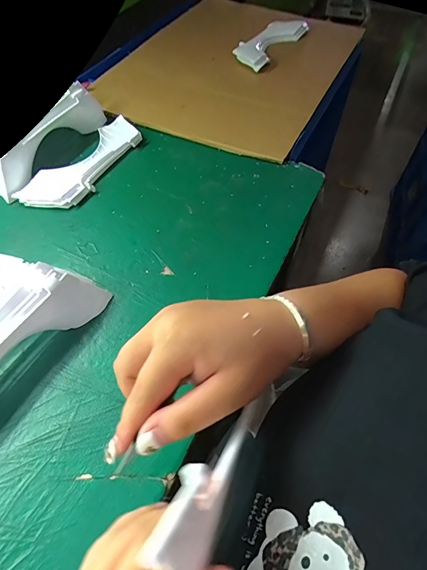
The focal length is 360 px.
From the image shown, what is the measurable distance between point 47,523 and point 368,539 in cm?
30.5

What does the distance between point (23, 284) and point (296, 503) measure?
364 mm

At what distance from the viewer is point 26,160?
57.6cm

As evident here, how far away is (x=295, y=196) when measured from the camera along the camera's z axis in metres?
0.574

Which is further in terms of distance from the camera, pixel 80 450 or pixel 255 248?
pixel 255 248

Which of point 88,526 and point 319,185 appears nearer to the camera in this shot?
point 88,526

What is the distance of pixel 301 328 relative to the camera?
245 millimetres

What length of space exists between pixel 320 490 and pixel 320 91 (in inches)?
29.48

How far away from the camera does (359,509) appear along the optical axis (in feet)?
0.599

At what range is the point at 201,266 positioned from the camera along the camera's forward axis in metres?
0.508

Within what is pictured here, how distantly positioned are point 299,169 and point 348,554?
21.73 inches

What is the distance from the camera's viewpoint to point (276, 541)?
0.642ft

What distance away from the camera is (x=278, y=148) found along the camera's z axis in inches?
25.04

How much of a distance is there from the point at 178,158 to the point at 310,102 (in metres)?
0.279

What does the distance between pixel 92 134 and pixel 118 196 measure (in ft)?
0.575

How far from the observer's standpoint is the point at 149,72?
0.795 metres

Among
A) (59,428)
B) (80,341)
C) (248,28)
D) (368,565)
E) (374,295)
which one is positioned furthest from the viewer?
(248,28)

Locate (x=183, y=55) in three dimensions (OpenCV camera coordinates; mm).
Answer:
(-70, -538, 844)

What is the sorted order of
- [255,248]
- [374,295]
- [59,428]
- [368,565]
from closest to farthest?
[368,565], [374,295], [59,428], [255,248]

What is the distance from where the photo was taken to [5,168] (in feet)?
1.800

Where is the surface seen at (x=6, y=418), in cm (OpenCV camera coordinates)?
(-22.9, 14.8, 39.8)

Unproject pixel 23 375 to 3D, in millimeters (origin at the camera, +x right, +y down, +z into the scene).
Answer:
(-224, 106, 423)

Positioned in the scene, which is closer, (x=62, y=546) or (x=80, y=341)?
(x=62, y=546)
